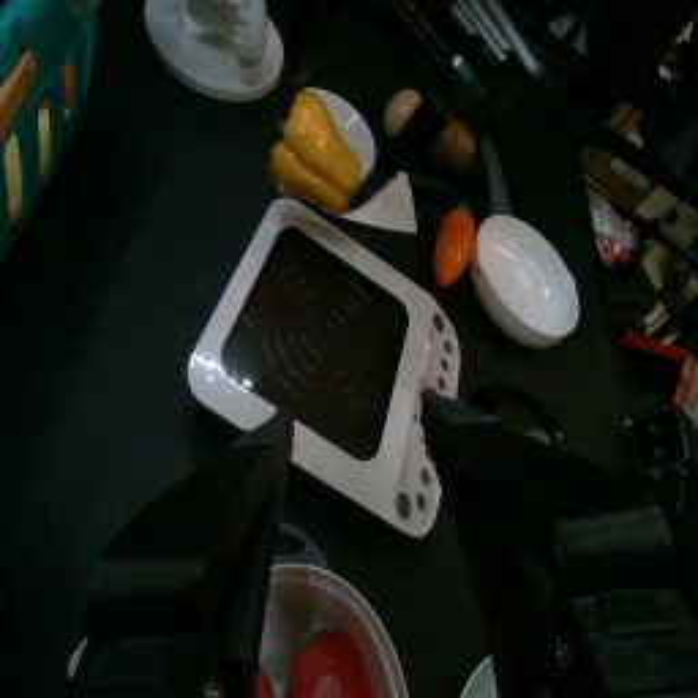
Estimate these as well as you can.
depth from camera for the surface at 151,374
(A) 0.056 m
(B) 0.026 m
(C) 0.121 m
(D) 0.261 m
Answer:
D
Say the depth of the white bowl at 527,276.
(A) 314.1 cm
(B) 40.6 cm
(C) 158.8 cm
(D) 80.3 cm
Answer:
B
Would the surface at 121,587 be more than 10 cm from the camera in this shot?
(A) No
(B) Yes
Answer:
A
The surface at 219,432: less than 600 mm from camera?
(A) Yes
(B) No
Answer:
A
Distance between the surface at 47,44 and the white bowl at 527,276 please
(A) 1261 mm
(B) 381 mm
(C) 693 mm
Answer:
B
